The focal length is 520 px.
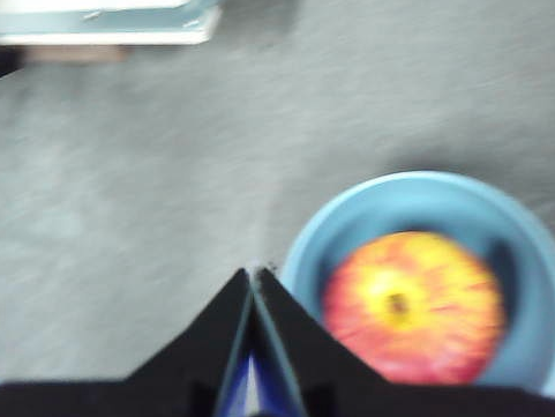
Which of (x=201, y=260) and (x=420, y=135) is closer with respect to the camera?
(x=420, y=135)

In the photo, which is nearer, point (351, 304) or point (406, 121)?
point (351, 304)

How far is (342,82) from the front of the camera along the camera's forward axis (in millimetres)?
321

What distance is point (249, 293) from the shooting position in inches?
4.42

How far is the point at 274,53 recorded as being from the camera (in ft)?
1.122

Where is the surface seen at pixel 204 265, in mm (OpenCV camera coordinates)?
(-47, 37, 336)

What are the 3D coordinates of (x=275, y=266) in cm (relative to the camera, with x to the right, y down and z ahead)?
(-0.1, 3.5, 31.9)

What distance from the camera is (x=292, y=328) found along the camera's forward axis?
0.098 meters

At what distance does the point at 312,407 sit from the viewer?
7.0 cm

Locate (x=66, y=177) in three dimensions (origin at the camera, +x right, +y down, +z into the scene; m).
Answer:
(-0.162, -0.024, 0.393)

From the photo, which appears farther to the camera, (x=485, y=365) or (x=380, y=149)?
(x=380, y=149)

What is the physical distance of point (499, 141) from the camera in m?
0.283

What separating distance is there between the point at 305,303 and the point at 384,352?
5.5 cm

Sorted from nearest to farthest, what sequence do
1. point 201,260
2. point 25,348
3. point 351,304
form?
point 351,304
point 201,260
point 25,348

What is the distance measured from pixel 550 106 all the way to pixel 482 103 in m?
0.033

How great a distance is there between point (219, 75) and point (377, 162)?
129mm

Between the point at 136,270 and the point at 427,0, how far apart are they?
0.253 metres

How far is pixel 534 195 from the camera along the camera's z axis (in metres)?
0.272

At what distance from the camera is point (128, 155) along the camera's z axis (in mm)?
374

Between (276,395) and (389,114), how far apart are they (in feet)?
0.785

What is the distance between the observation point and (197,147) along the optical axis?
0.353 m

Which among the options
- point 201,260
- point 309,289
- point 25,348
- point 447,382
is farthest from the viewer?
point 25,348
